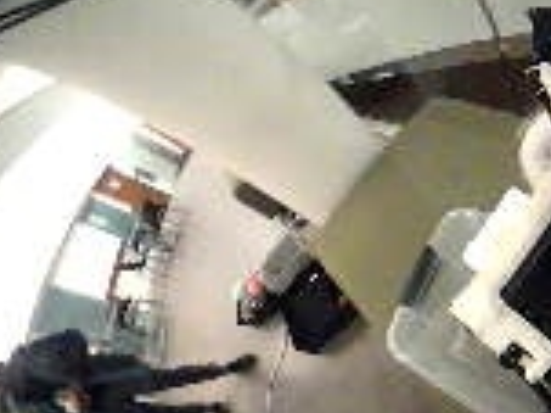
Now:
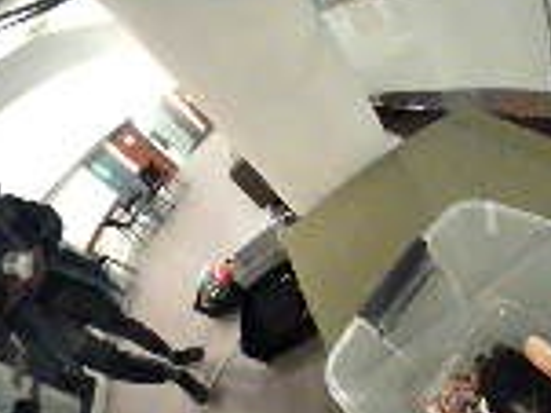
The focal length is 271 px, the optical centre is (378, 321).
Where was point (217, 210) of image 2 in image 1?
[225, 226]
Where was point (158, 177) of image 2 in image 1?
[157, 212]
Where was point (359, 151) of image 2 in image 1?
[352, 158]
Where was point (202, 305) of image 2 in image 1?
[243, 318]
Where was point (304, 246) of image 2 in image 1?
[330, 250]
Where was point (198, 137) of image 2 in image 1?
[180, 160]
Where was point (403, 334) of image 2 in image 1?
[430, 308]
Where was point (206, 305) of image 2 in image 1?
[247, 317]
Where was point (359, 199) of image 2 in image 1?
[367, 203]
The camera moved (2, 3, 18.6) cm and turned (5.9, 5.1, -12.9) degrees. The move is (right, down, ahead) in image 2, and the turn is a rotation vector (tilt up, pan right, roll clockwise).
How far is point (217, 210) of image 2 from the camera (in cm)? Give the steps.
Match in image 1: (225, 226)
Lens distortion: too large to triangulate
Depth ≈ 275.0 cm
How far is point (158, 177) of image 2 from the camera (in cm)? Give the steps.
Match in image 1: (157, 212)
Lens distortion: too large to triangulate
Depth ≈ 420.6 cm
